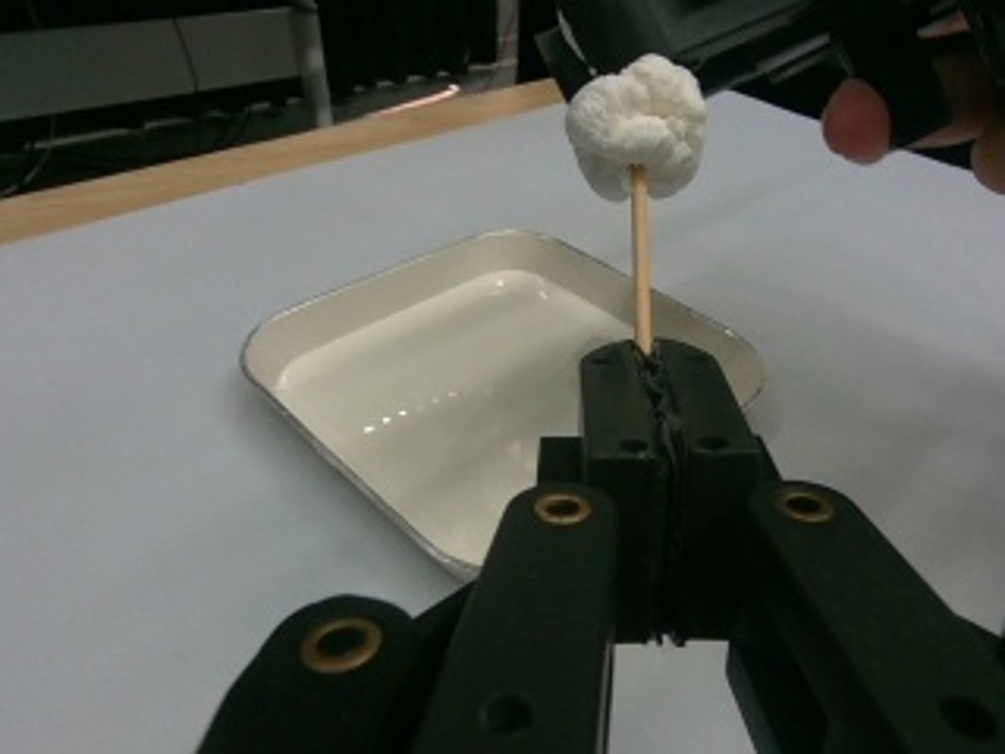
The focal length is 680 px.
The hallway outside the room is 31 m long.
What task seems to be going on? Handling a skewered white puffy item
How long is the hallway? The hallway is 31 m long.
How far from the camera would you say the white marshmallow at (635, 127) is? roughly 9.4cm
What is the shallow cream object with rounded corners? It is a tray.
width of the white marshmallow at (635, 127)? roughly 2.0cm
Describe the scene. A black gripper holds a thin wooden stick upright with a puffy white piece on its end. Behind it, a shallow cream tray with a thin dark rim sits on a pale covered table. A person's fingers and a dark device are visible at the upper right.
